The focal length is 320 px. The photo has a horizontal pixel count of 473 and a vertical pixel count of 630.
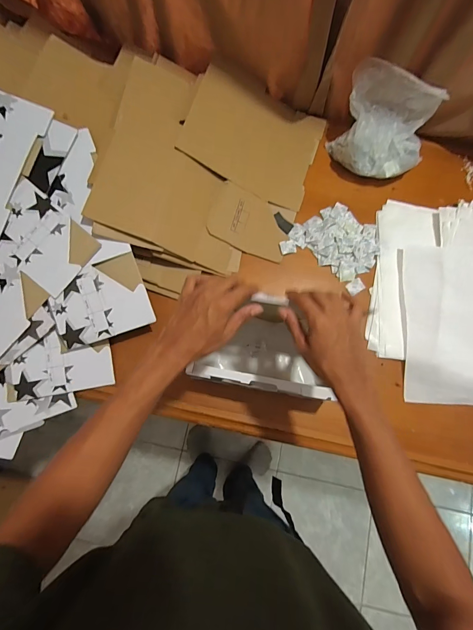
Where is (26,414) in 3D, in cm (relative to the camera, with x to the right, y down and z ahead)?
(-42.3, 20.0, 65.3)

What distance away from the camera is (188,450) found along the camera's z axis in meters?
1.353

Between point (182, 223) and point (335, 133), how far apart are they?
51.2 centimetres

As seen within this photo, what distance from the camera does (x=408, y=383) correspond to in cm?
67.8

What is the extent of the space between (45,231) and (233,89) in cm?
53.7

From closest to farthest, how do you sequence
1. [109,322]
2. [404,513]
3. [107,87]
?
[404,513]
[109,322]
[107,87]

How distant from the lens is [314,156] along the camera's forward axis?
80.5cm

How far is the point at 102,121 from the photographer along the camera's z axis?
70.0 centimetres

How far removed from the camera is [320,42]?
61.7 cm

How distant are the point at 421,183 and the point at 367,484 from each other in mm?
727

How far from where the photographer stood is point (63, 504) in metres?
0.333

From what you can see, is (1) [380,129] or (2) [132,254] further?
(1) [380,129]

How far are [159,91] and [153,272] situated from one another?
38.1 centimetres

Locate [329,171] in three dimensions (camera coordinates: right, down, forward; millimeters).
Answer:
(230, -356, 803)

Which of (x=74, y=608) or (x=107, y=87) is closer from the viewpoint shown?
(x=74, y=608)

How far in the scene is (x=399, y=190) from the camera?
78.6 cm

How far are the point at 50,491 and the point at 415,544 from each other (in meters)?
0.381

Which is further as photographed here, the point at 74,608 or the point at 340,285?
the point at 340,285

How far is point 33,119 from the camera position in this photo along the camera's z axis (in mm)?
645

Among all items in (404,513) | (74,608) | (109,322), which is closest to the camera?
(74,608)

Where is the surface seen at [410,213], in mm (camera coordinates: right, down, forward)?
(409, -239, 761)

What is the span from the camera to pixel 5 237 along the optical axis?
0.627 meters

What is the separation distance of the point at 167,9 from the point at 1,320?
27.63 inches
